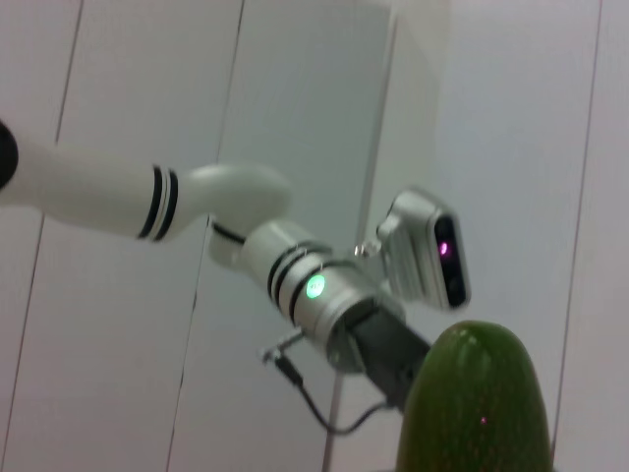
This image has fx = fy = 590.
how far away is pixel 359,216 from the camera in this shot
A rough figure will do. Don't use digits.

one thousand one hundred seventy-four millimetres

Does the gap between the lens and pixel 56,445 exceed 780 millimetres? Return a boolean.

true

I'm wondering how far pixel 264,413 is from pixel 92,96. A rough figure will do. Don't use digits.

six hundred forty-four millimetres

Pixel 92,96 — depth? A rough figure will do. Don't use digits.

one thousand forty-one millimetres

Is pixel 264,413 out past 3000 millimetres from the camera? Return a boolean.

false

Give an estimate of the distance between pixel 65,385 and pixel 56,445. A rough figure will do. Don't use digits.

one hundred four millimetres

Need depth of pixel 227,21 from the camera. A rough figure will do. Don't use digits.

one thousand ninety-eight millimetres

